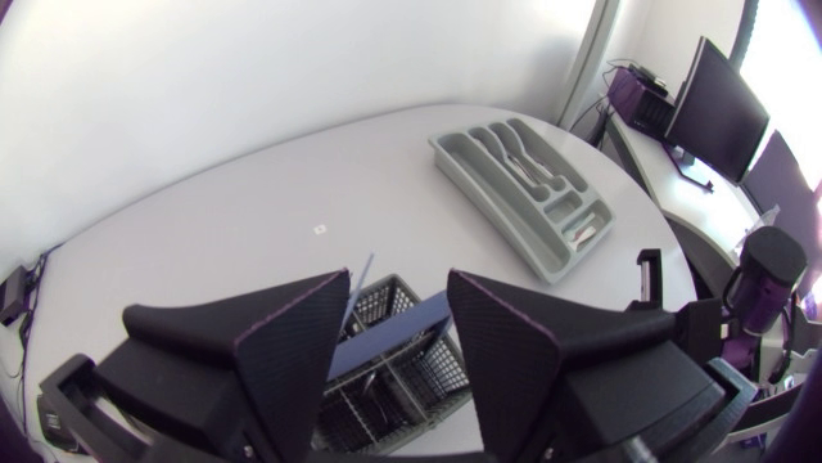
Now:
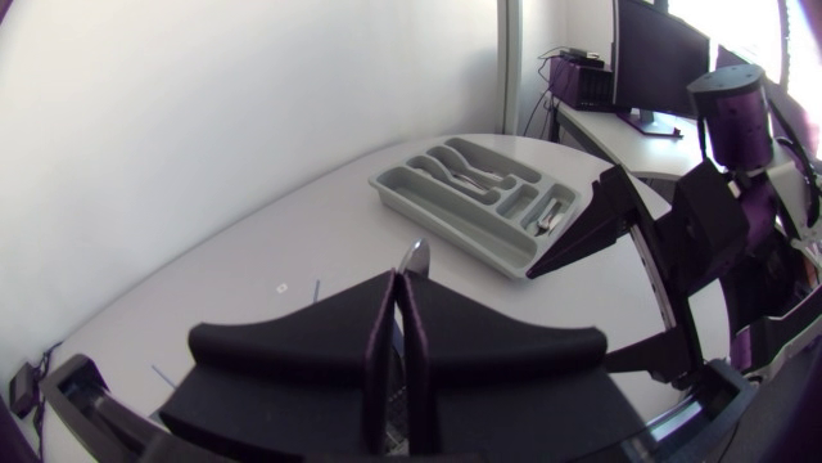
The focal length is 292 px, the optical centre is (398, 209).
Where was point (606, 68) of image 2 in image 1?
[669, 100]
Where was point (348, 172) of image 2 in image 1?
[403, 120]
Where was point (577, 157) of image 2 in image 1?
[616, 173]
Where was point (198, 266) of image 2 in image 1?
[228, 185]
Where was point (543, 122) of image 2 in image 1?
[593, 123]
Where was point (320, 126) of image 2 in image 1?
[387, 66]
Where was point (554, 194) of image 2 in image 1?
[593, 208]
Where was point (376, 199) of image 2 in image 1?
[430, 159]
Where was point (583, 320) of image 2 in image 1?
hidden
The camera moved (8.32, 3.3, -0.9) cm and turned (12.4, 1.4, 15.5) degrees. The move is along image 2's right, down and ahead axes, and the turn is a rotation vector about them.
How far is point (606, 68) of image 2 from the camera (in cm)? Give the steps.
Match in image 1: (669, 100)
Lens distortion: too large to triangulate
Depth by eye ≈ 91.6 cm
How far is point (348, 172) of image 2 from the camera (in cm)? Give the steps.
Match in image 1: (403, 120)
Lens distortion: small
With the camera's turn undone = (403, 120) rotated by (-12.4, -1.4, -15.5) degrees = (381, 188)
Disparity in x = 381 - 348 = 33 px
Pixels from centre = 381 - 398 = -17 px
Depth = (focal length * move right - pixels from centre * move ahead) / disparity = (292 * 8.32 - (-17) * (-0.9)) / 33 = (2429.44 - 15.3) / 33 = 2414.14 / 33 = 73.2 cm
